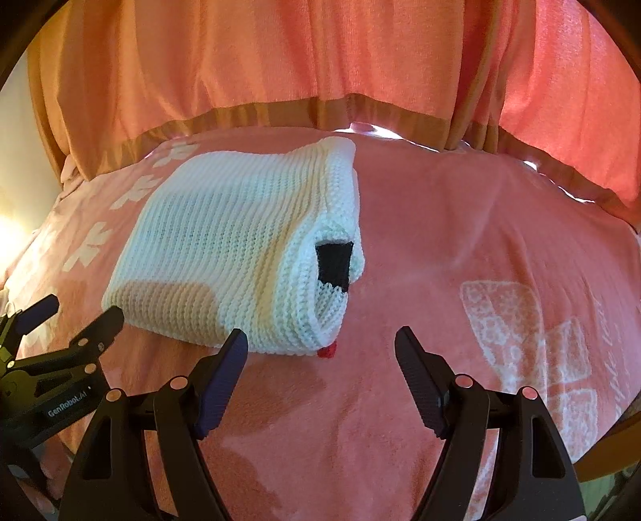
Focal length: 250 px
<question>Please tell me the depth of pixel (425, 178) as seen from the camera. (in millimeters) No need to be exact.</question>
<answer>348 millimeters</answer>
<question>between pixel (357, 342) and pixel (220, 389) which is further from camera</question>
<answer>pixel (357, 342)</answer>
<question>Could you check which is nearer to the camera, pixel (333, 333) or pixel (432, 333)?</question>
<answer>pixel (333, 333)</answer>
